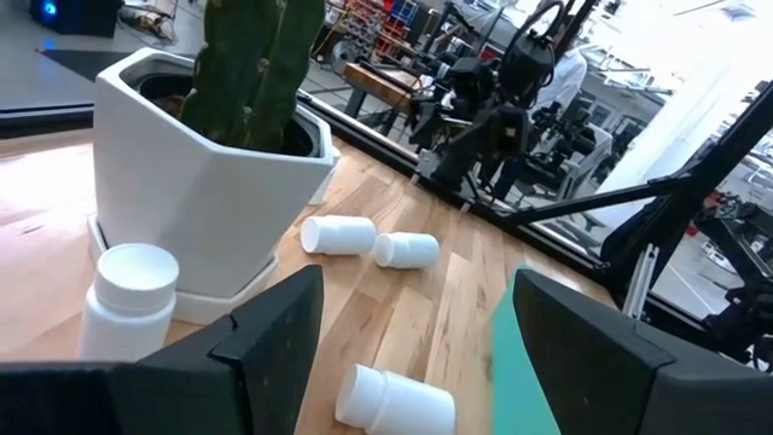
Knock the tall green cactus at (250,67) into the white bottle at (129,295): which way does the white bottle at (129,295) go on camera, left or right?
left
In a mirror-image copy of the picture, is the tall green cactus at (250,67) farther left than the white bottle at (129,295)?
yes
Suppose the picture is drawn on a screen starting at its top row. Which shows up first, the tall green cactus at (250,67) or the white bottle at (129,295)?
the tall green cactus
